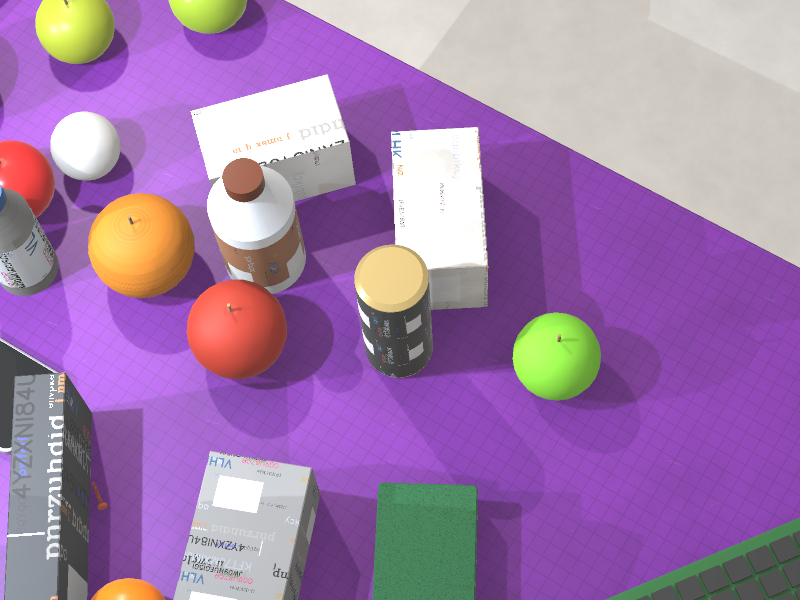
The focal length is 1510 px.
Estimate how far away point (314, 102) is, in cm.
120.6
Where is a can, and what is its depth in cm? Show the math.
Position in the image: (395, 310)
Endpoints: (360, 313), (430, 308)
Size in the image = √((430 - 360)² + (313 - 308)²) = 70 px
Physical size ≈ 5.1 cm
Distance = focal length · physical size / size in the image = 1510 · 5.1 / 70 = 110.0 cm
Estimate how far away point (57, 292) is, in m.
1.23
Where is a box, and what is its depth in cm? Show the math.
Position in the image: (443, 211)
Endpoints: (434, 129), (444, 308)
Size in the image = √((444 - 434)² + (308 - 129)²) = 179 px
Physical size ≈ 14.1 cm
Distance = focal length · physical size / size in the image = 1510 · 14.1 / 179 = 118.9 cm
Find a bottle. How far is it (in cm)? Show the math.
Position in the image: (257, 225)
Endpoints: (216, 239), (296, 212)
Size in the image = √((296 - 216)² + (239 - 212)²) = 84 px
Physical size ≈ 6.4 cm
Distance = focal length · physical size / size in the image = 1510 · 6.4 / 84 = 115.0 cm
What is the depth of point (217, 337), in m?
1.13
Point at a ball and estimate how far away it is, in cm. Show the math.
Position in the image: (85, 146)
Endpoints: (60, 121), (109, 170)
Size in the image = √((109 - 60)² + (170 - 121)²) = 69 px
Physical size ≈ 5.6 cm
Distance = focal length · physical size / size in the image = 1510 · 5.6 / 69 = 122.6 cm
